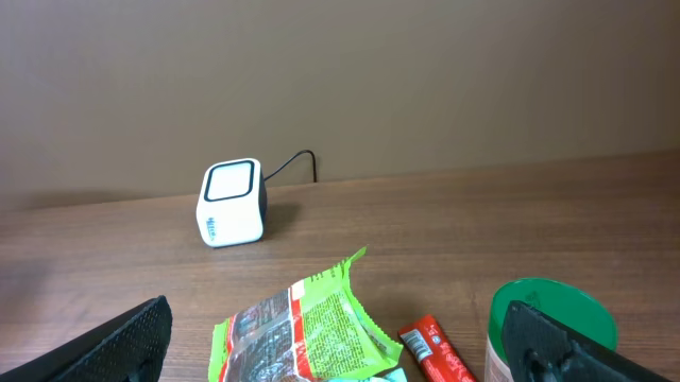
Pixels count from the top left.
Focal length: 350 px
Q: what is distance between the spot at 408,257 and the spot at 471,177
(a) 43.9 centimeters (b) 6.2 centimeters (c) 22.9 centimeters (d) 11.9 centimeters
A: c
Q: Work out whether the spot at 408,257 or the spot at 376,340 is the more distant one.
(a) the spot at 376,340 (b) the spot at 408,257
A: b
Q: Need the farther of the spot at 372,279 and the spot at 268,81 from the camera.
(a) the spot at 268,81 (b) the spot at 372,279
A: a
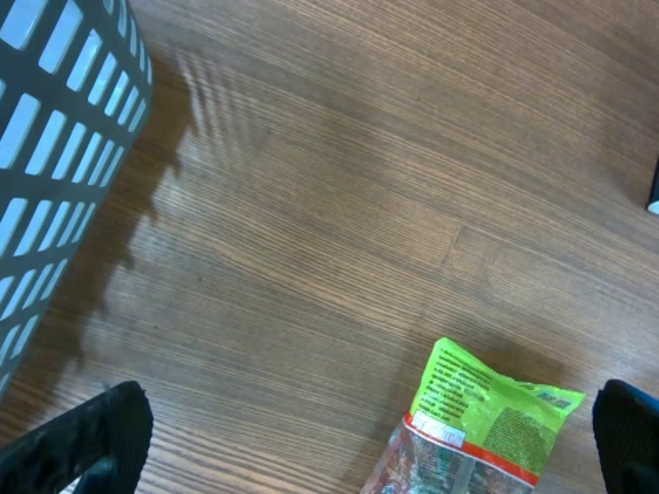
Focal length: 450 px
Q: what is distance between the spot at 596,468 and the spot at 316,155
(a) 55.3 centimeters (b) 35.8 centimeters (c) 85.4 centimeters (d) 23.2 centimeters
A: b
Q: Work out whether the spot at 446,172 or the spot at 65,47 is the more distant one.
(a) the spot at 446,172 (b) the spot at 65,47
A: a
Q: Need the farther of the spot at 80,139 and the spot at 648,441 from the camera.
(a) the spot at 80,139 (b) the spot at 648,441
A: a
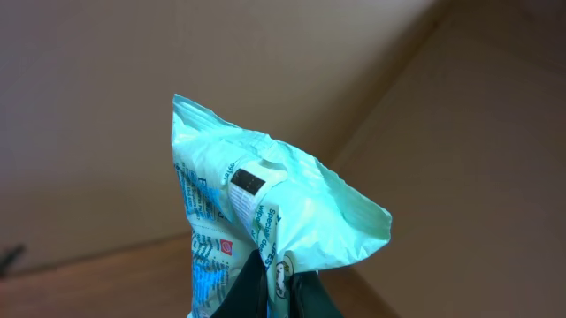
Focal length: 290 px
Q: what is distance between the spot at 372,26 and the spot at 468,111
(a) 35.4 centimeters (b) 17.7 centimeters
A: a
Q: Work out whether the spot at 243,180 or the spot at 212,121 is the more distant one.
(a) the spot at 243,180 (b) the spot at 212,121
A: b
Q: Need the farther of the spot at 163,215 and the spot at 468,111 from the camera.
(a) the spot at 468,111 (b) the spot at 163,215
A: a
